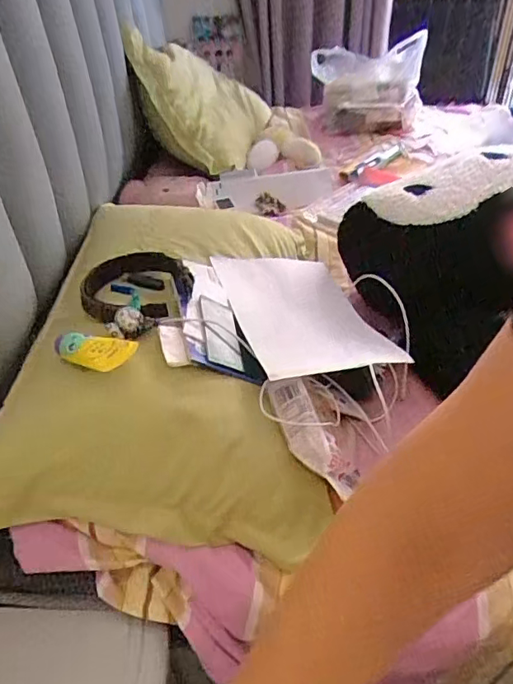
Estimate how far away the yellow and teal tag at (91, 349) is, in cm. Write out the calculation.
Edge pixels: (55, 342), (135, 353)
Actual span ≈ 9.3 cm
Span in pixels = sqrt((135 - 55)^2 + (353 - 342)^2) = 81 px
Focal length ≈ 520 px
Distance from the camera = focal length * actual span / span in pixels = 520 * 9.3 / 81 = 59.7 cm
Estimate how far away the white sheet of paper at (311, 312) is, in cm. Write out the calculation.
Edge pixels: (211, 258), (411, 361)
Actual span ≈ 32.8 cm
Span in pixels = sqrt((411 - 211)^2 + (361 - 258)^2) = 225 px
Distance from the camera = focal length * actual span / span in pixels = 520 * 32.8 / 225 = 75.8 cm
